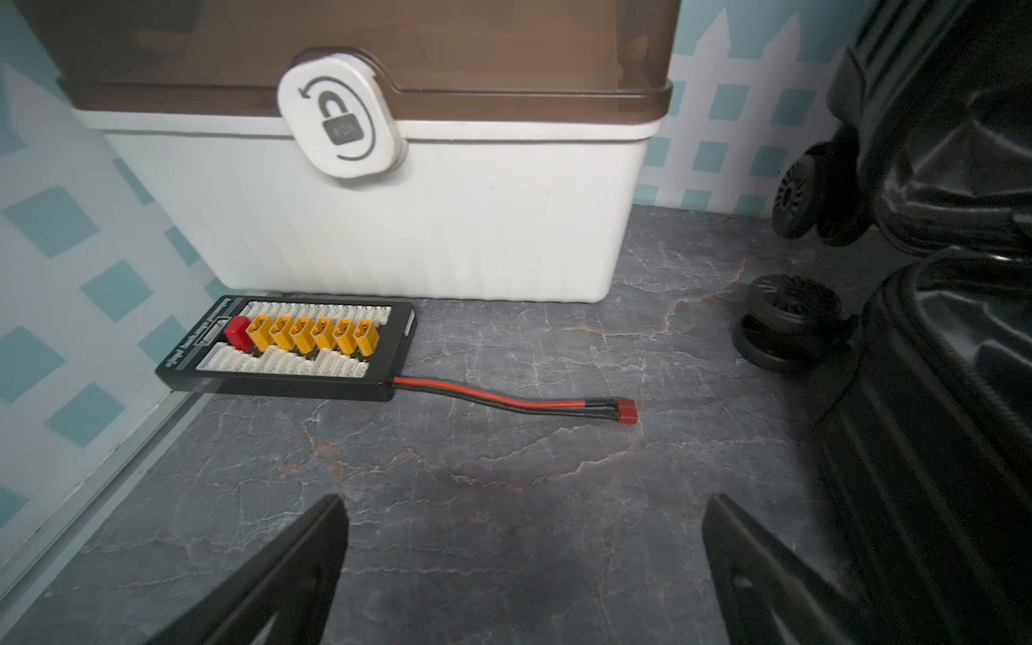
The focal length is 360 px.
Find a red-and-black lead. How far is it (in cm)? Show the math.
Location: (517, 405)
Edge pixels: (392, 386), (637, 412)
Span in the image = √((637 − 392)² + (412 − 386)²) = 246 px
True span ≈ 14.9 cm
Depth = focal length × true span ÷ span in the image = 360 × 14.9 ÷ 246 = 21.8 cm
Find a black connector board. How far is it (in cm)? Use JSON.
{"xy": [289, 346], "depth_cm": 23.2}
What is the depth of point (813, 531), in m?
0.177
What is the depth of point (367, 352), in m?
0.229
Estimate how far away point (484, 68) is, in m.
0.171
